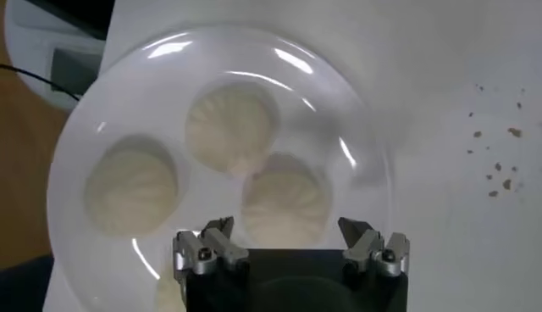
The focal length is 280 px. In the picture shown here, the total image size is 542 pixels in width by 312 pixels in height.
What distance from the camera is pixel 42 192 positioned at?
1.01 metres

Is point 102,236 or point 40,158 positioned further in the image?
point 40,158

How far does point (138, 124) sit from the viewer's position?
0.27 m

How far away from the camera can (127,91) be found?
0.26 m

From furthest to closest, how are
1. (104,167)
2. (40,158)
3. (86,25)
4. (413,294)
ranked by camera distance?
(40,158), (86,25), (413,294), (104,167)

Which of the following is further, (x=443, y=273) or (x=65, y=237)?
(x=443, y=273)

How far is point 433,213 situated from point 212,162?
0.24 m

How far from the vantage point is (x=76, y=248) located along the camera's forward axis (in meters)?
0.26

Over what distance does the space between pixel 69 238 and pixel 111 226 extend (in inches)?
1.95

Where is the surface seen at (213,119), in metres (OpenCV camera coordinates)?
(-0.061, -0.037, 0.279)

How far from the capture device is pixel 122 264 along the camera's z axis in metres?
0.27

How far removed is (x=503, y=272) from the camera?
0.29m

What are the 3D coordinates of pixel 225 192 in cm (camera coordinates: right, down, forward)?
(-4.9, 3.6, 28.0)

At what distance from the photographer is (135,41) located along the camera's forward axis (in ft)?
0.95

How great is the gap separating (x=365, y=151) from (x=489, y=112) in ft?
0.50

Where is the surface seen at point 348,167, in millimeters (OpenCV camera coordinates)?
(74, 10, 277)

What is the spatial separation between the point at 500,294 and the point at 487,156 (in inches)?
5.71

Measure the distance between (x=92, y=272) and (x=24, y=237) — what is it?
3.513 ft

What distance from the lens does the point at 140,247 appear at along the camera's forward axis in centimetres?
27.2

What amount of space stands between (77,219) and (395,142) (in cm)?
32.3

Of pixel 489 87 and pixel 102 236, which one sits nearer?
pixel 102 236

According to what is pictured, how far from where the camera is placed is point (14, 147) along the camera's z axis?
3.341ft

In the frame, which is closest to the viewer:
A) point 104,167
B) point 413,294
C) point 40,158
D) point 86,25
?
point 104,167
